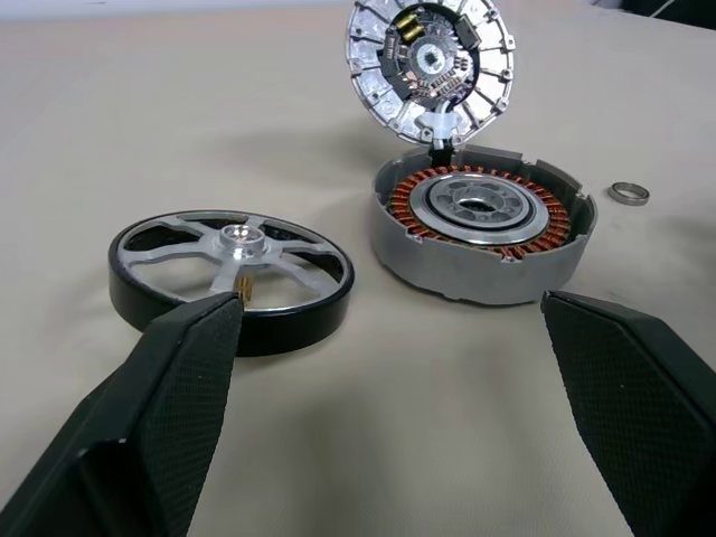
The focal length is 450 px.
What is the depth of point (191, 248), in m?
0.154
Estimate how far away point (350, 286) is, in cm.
16.1
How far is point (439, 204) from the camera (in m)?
0.190
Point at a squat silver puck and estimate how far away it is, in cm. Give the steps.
Location: (632, 195)
Edges: (609, 194), (649, 194)
Size in the image = 649 − 609 = 40 px
Actual size ≈ 2.2 cm
Distance = focal length × actual size ÷ size in the image = 450 × 2.2 ÷ 40 = 24.8 cm
